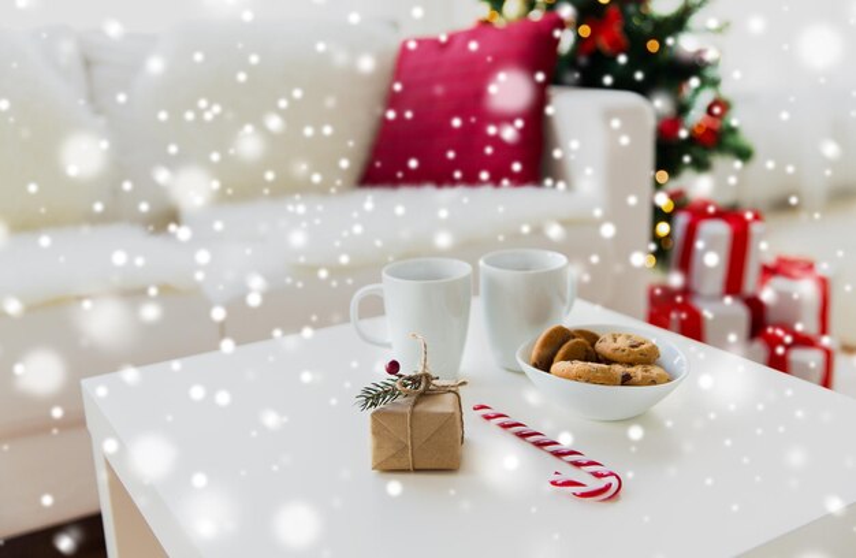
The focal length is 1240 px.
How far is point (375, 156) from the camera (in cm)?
230.0
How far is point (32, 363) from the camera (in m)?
1.606
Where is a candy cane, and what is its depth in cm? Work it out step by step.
Pixel: (562, 454)
Edges: (475, 405), (616, 494)
Apparent span = √((616 - 475)² + (494 - 405)²) = 167 px
Real span ≈ 14.4 cm
Distance from the camera = focal length × real span / apparent span = 1240 × 14.4 / 167 = 106.9 cm
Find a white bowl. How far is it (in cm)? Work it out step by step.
Pixel: (609, 394)
Edges: (536, 386), (688, 372)
Apparent span = √((688 - 536)² + (386 - 372)²) = 153 px
Real span ≈ 14.0 cm
Distance from the camera = focal length × real span / apparent span = 1240 × 14.0 / 153 = 113.5 cm
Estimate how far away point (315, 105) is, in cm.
223.9
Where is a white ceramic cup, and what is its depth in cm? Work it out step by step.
Pixel: (423, 311)
Edges: (415, 259), (435, 374)
Apparent span = √((435 - 415)² + (374 - 259)²) = 117 px
Real span ≈ 11.8 cm
Distance from the camera = focal length × real span / apparent span = 1240 × 11.8 / 117 = 125.1 cm
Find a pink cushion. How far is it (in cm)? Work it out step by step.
Pixel: (468, 107)
Edges: (364, 183), (564, 23)
Apparent span = √((564 - 364)² + (183 - 23)²) = 256 px
Real span ≈ 45.2 cm
Distance from the camera = focal length × real span / apparent span = 1240 × 45.2 / 256 = 218.9 cm
